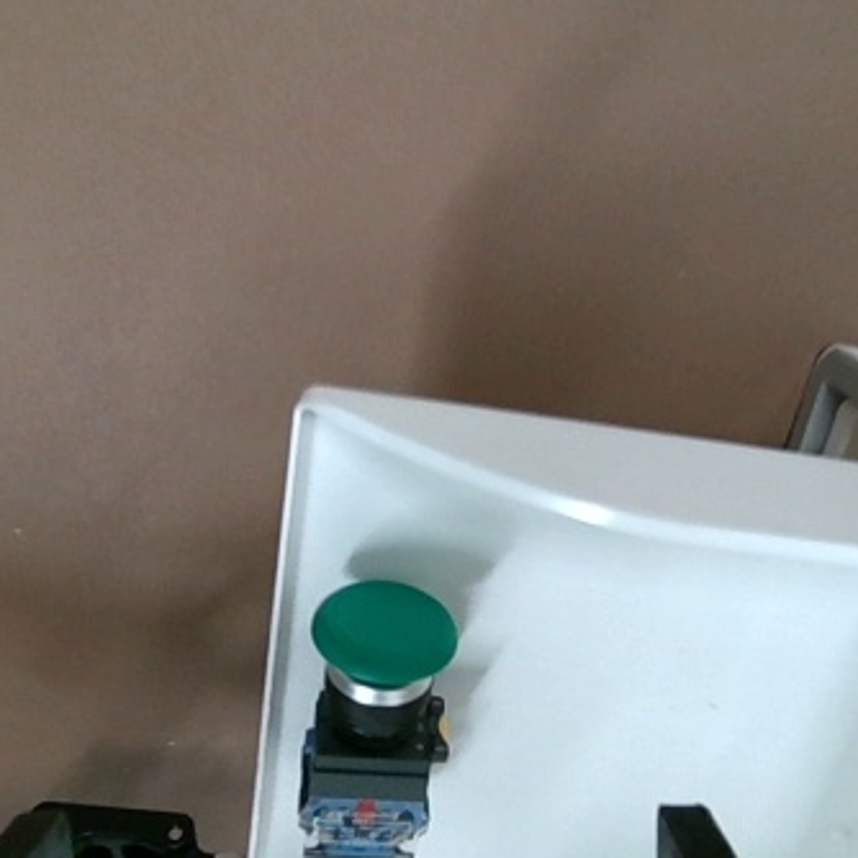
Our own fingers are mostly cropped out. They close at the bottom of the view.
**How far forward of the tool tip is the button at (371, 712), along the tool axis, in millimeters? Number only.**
84

